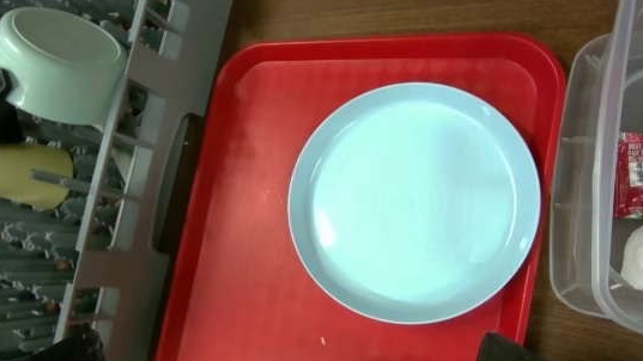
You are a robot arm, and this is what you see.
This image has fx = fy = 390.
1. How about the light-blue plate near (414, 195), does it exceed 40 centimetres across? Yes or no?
no
